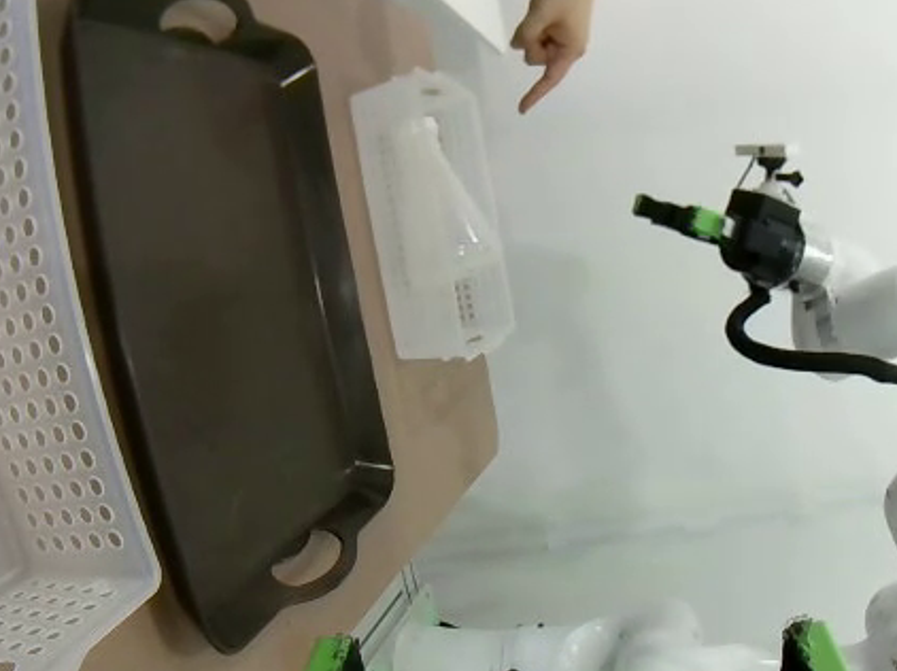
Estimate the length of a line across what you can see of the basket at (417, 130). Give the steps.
Physical size: about 27.7 cm
Edges: (408, 74), (458, 356)
Apparent size = sqrt((458 - 408)^2 + (356 - 74)^2) = 286 px
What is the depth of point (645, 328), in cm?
166.7
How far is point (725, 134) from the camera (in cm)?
151.7
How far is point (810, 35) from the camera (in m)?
1.42
